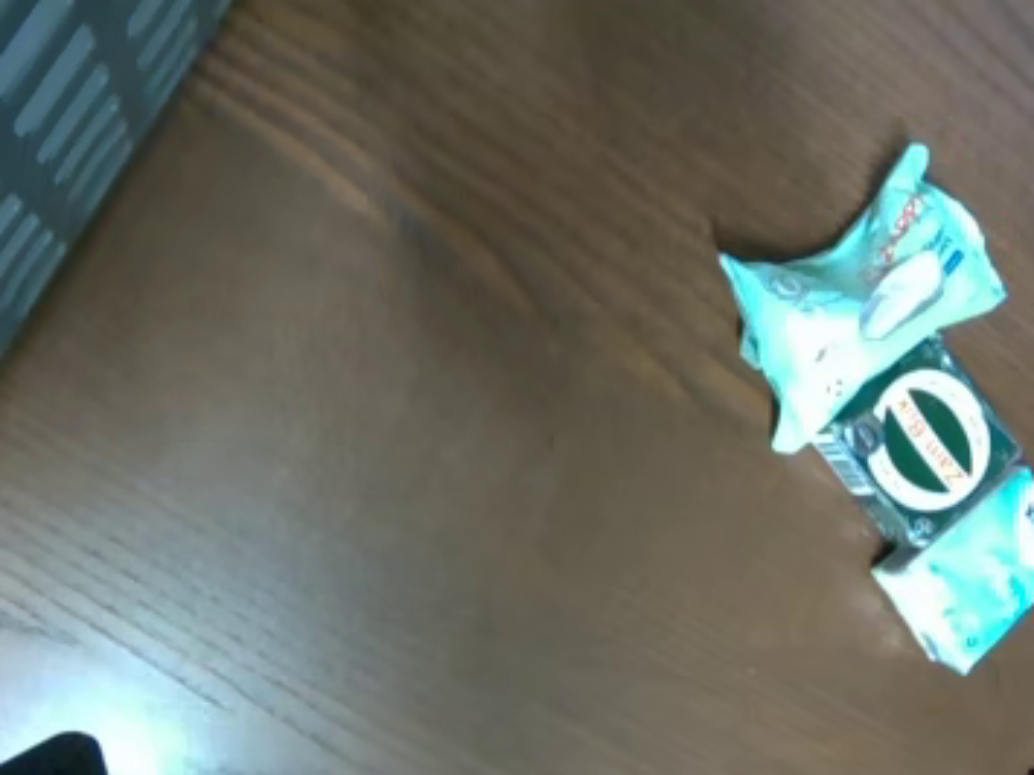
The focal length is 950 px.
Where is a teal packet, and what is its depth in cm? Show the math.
Pixel: (840, 307)
Edges: (747, 360), (978, 224)
Size in the image = √((978 - 747)² + (360 - 224)²) = 268 px
Real size ≈ 10.8 cm
Depth = focal length · real size / size in the image = 950 · 10.8 / 268 = 38.3 cm
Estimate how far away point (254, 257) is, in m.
0.338
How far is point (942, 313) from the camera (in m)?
0.367
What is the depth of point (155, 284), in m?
0.330
